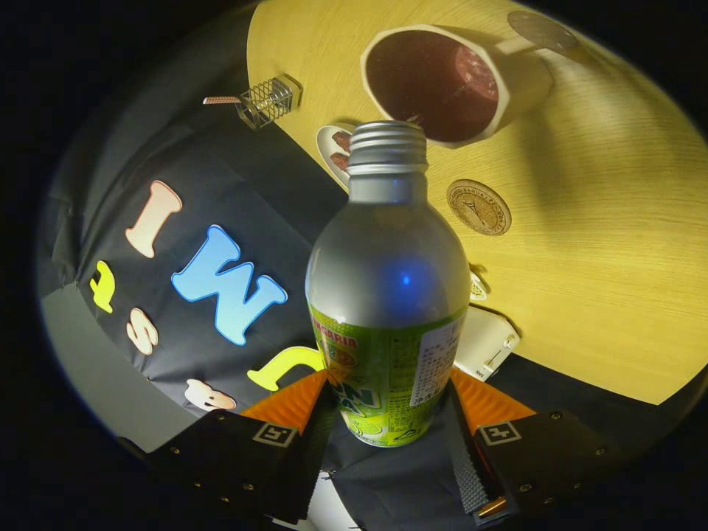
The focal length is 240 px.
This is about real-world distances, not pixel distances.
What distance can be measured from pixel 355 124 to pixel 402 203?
0.318 m

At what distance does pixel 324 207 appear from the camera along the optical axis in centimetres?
66.4

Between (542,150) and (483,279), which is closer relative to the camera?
(542,150)

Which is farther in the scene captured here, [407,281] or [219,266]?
[219,266]

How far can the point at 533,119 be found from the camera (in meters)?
0.117

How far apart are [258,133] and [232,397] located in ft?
3.465

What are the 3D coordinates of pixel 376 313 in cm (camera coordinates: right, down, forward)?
(0.7, 1.6, 7.1)

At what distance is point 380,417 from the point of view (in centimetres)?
9.7

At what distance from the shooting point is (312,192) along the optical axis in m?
0.653

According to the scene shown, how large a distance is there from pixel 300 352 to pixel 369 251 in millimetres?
731

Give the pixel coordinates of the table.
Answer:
(612, 258)

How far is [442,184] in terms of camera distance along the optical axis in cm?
29.3

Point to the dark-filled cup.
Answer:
[453, 85]

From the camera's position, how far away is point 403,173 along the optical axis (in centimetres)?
7.4

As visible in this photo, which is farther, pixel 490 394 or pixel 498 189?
pixel 498 189

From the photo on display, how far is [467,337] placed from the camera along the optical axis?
16.77 inches

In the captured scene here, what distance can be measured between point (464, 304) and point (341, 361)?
0.171 feet

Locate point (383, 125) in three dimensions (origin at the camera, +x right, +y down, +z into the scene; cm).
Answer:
(0.8, -5.5, 6.9)

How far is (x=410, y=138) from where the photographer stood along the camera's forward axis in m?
0.070
